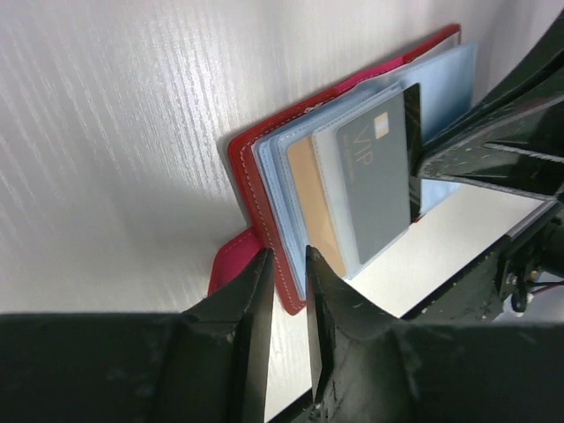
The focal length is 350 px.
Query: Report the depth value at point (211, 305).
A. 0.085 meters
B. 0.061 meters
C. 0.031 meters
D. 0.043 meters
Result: A.
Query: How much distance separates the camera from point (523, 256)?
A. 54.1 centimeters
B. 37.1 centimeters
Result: B.
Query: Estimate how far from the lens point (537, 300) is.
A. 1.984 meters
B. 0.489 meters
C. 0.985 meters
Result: B.
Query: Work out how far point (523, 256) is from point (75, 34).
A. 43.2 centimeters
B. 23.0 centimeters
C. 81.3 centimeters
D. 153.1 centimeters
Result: A.
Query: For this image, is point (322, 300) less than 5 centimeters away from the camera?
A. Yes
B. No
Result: B.
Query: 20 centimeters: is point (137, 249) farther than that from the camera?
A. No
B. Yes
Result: A.
